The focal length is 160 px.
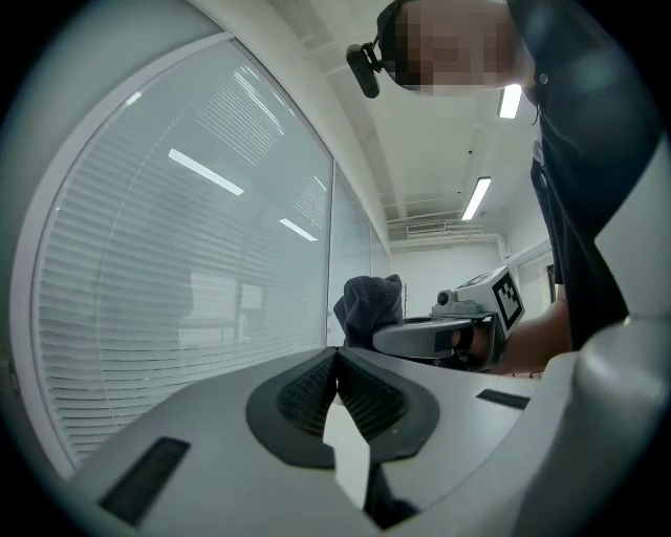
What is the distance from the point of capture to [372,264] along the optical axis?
5.849 feet

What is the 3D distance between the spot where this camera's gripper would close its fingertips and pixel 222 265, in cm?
42.8

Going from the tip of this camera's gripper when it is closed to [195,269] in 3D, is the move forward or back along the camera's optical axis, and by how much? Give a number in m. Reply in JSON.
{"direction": "forward", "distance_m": 0.210}

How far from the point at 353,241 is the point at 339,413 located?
1135 millimetres

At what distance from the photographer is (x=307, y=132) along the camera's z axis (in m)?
0.740

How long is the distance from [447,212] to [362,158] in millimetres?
2045

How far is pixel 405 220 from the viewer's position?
2.943 m

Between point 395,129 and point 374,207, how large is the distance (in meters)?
1.026

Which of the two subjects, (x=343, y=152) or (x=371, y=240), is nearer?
(x=343, y=152)

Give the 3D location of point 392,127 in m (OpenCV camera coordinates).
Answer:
(0.673, -1.685, 1.419)

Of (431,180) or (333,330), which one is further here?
(431,180)

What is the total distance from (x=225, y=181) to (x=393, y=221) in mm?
3080

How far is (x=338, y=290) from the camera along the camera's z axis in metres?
0.985

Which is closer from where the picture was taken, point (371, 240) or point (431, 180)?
point (371, 240)

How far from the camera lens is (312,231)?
78.4 cm

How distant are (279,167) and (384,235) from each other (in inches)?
89.34

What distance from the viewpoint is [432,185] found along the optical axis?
211.2cm

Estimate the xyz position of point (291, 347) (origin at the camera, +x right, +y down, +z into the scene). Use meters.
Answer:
(-0.180, 0.321, 0.614)

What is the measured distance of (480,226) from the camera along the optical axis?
2576mm

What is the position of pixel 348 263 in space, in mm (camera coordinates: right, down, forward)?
(100, -54, 1165)

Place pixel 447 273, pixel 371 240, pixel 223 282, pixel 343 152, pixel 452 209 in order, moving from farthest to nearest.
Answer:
1. pixel 447 273
2. pixel 452 209
3. pixel 371 240
4. pixel 343 152
5. pixel 223 282

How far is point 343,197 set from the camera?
1.137 meters

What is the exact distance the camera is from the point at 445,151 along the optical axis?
5.127 feet

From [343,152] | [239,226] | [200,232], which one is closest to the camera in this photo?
[200,232]

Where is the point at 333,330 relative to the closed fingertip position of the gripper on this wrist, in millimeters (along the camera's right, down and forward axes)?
(-15, 302, 797)

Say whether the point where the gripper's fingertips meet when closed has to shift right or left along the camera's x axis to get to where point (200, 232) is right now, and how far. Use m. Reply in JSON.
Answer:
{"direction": "left", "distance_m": 0.352}

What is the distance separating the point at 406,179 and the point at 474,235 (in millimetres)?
1987
